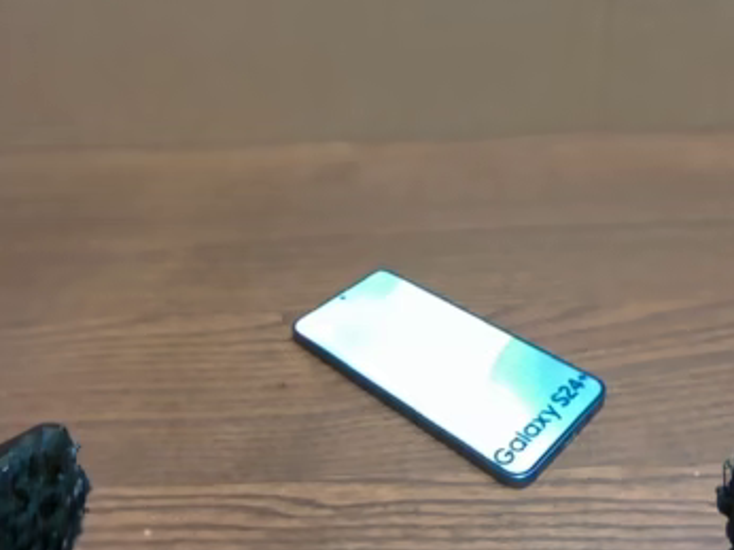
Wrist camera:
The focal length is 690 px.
whats the distance gripper tips -> the phone at column 484, row 389
I need it in inches. Use a full sentence.
Distance from the claw tips to the phone at column 484, row 389 is estimated at 9.7 in.
